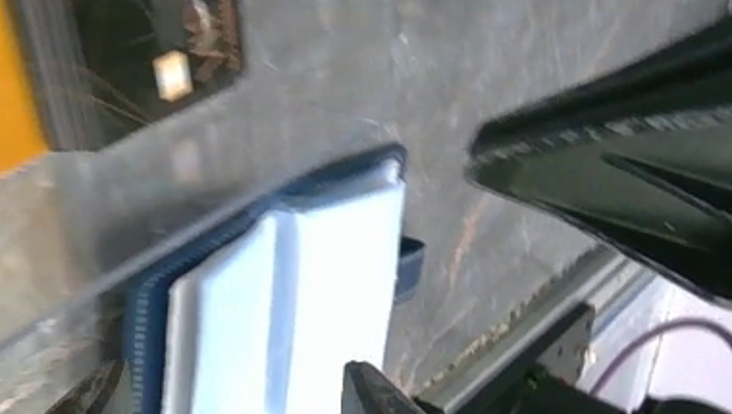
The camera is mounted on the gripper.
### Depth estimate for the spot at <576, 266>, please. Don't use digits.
Five hundred eighty-five millimetres.

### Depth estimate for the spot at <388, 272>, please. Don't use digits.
Three hundred thirty-eight millimetres.

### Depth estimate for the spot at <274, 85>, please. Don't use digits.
Two hundred seventy-eight millimetres.

